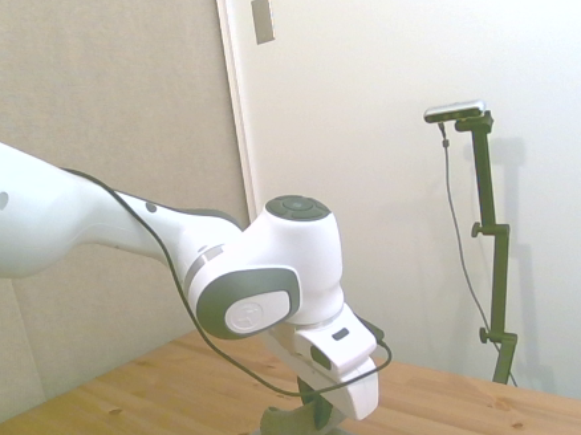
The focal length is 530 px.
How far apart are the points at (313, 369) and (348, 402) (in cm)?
6.2
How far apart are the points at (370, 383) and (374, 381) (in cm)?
0.7
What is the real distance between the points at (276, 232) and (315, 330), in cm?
13.1
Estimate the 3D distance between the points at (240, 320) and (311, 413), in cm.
26.0
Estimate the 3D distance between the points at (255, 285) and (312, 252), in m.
0.07
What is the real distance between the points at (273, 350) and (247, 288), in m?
0.23
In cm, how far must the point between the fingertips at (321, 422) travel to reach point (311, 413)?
2.6
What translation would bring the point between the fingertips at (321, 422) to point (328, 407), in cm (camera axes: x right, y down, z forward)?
0.7, -2.9, -3.1
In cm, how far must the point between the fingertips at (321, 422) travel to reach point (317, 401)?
6.3
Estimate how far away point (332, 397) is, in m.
0.64
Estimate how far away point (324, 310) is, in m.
0.59
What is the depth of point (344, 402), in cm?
62.3
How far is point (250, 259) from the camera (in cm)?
52.9
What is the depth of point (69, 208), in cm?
43.8
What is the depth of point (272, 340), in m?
0.71
